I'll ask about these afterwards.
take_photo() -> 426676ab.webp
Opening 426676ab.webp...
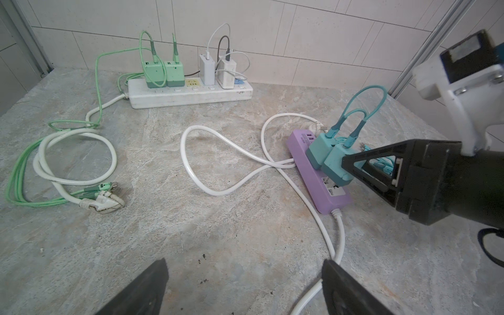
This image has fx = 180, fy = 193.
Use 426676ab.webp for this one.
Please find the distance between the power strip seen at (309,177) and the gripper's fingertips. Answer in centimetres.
~25.2 cm
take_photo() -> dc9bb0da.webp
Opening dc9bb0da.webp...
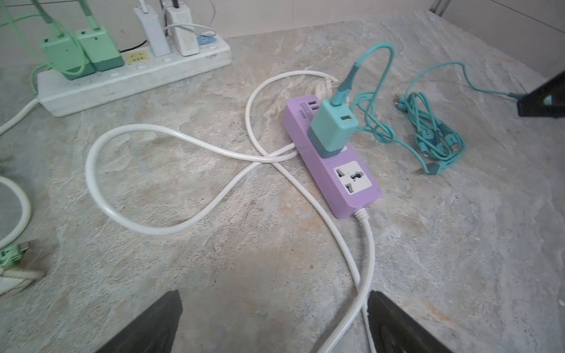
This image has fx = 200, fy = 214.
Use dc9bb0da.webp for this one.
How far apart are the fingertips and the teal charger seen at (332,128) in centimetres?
~16.0 cm
